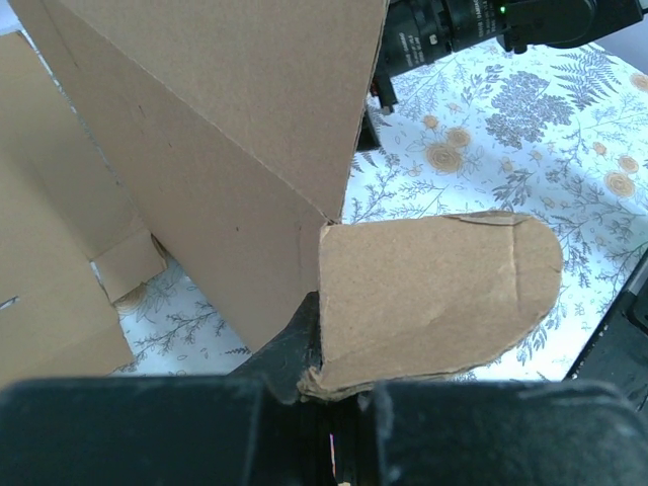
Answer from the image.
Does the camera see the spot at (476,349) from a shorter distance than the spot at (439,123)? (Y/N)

Y

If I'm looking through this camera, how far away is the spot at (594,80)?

60.0 centimetres

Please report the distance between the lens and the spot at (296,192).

11.5 centimetres

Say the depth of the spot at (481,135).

52.5 centimetres

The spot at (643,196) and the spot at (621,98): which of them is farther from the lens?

The spot at (621,98)

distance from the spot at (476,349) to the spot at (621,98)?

67.8 centimetres

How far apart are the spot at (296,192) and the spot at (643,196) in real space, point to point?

55.3 centimetres

